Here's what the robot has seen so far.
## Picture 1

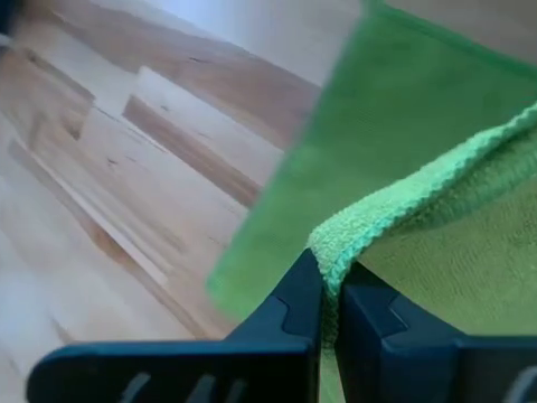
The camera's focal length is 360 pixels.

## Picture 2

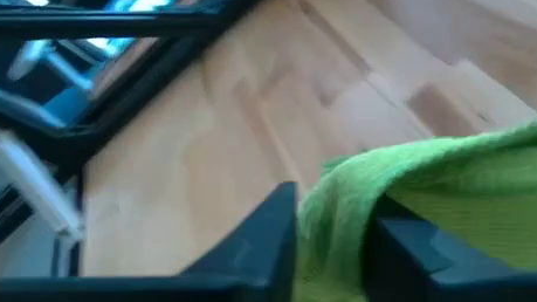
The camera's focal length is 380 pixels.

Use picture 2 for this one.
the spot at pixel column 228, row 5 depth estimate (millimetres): 388
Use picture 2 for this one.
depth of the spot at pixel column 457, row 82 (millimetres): 213
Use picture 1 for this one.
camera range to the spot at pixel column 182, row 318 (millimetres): 259
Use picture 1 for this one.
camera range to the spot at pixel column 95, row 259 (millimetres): 308
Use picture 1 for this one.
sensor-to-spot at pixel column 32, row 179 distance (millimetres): 360
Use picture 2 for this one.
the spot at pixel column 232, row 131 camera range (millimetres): 320
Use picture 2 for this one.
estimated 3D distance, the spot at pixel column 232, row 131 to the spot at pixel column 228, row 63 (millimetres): 87
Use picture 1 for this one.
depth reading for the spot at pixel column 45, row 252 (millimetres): 344
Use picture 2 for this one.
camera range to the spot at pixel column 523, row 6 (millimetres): 208
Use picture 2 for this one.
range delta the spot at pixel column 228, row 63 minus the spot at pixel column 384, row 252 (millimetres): 297
